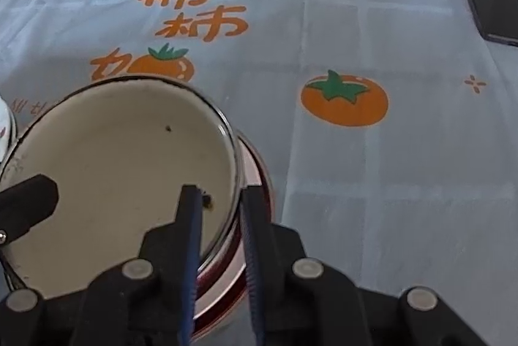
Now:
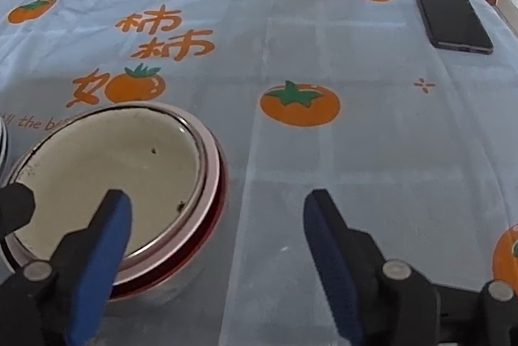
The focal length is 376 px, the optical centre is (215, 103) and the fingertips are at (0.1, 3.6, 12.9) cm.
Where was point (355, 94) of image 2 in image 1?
[402, 90]
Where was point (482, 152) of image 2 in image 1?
out of view
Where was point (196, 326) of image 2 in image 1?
out of view
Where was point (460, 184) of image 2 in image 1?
[510, 203]
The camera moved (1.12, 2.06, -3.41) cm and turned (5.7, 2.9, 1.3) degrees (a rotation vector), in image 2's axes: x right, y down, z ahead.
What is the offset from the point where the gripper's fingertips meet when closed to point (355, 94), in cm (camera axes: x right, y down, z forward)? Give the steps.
In image 1: (402, 90)
Lens distortion: noticeable, but triangulation still works here
Without the rotation = (402, 90) rotated by (-5.7, -2.9, -1.3) degrees = (379, 123)
Shift in y = 123 - 94 = 29 px
Pixels from centre = 123 - 103 = 20 px
Depth = (focal length * move down - pixels from centre * move ahead) / shift = (376 * 2.06 - 20 * (-3.41)) / 29 = (774.56 - (-68.2)) / 29 = 842.76 / 29 = 29.1 cm
Right of the camera: about 11.4 cm
Down from the camera: about -0.7 cm
Offset = (right, down, depth) - fingertips = (11.4, -0.7, 29.1) - (0.1, 3.6, 12.9) = (11.3, -4.3, 16.2) cm
If I closed now, would that point be between the fingertips? no
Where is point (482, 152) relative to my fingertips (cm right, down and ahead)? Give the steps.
In image 1: out of view, so can't triangulate
Depth: about 22.7 cm
Right of the camera: about 20.0 cm
Down from the camera: about 3.7 cm
Offset = (right, down, depth) - fingertips = (20.0, 3.7, 22.7) - (0.1, 3.6, 12.9) = (19.9, 0.1, 9.8) cm
If I closed now, would that point be between the fingertips? no
